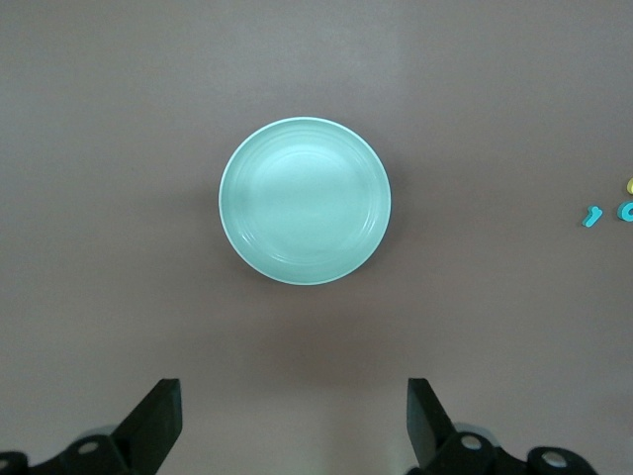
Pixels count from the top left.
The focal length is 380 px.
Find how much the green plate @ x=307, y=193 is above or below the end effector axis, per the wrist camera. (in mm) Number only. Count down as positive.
-94
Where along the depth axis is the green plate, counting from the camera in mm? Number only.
460
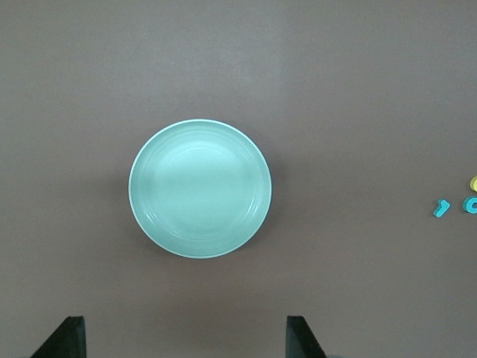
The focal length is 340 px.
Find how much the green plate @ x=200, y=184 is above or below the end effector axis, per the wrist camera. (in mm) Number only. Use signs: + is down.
-48
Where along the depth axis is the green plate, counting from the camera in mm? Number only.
492
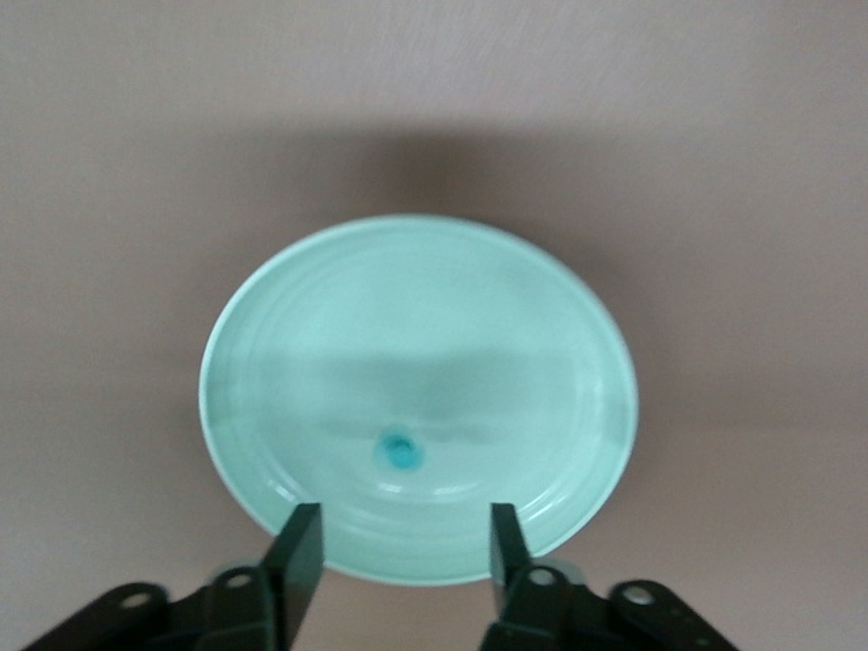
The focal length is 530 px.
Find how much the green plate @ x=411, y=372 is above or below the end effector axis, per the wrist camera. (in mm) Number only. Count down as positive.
-34
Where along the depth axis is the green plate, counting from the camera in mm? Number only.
255
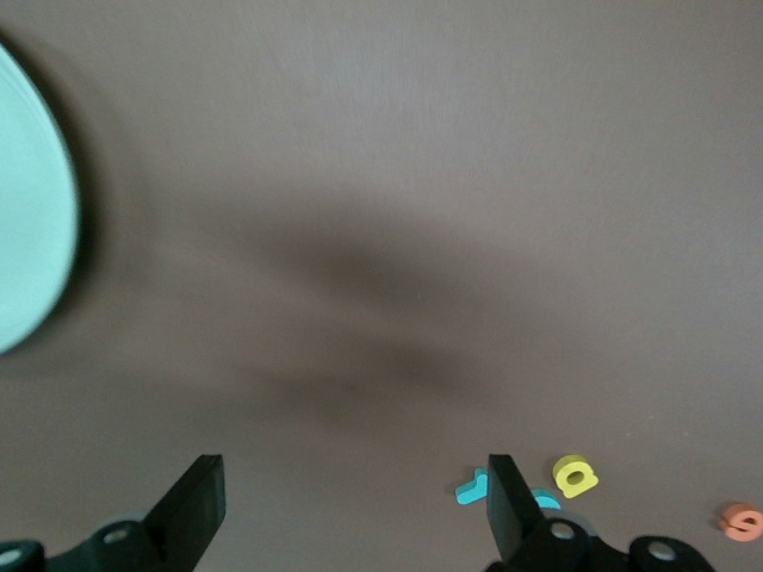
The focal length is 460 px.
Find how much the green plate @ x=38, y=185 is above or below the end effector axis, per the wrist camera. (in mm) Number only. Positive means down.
-111
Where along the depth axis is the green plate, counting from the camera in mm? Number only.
241
